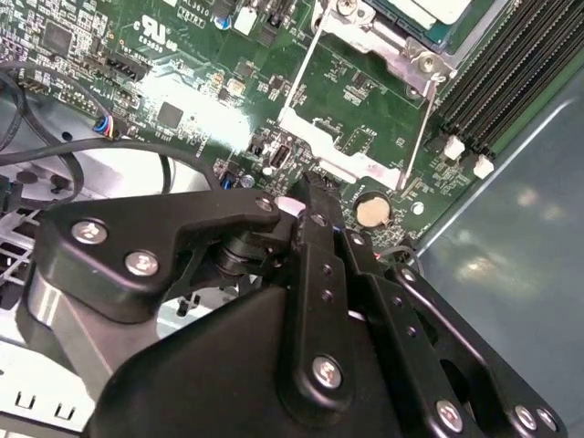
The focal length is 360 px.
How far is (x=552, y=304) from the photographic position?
22.6 cm

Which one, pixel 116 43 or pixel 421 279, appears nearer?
pixel 421 279

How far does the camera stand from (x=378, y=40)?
16.2 cm

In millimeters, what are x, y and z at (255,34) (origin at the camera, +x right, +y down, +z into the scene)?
(-15, -76, 150)

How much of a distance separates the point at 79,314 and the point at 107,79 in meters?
0.150

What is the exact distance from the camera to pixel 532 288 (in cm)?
21.8

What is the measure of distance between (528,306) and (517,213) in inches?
3.28

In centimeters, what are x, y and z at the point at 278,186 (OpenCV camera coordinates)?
(-0.7, -1.8, 20.8)

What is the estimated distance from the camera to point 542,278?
213 millimetres

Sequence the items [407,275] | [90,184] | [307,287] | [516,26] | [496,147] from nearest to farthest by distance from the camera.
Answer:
[307,287], [407,275], [516,26], [496,147], [90,184]

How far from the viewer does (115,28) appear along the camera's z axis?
16.4cm

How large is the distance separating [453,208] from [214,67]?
0.153 m

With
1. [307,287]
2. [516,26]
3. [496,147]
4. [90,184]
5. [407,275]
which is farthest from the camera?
[90,184]

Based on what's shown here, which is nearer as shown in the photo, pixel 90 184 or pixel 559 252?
pixel 559 252

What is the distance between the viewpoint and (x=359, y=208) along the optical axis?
0.681 feet

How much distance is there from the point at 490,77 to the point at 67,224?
18.8cm

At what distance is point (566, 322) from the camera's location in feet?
0.773

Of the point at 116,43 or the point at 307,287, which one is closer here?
the point at 307,287

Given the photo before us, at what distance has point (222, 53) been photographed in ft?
0.558

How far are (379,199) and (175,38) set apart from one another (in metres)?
0.132

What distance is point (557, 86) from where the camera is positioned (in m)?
0.177

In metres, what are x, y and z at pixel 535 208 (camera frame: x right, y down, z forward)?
(0.122, -0.004, 0.178)

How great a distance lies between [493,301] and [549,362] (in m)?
0.087
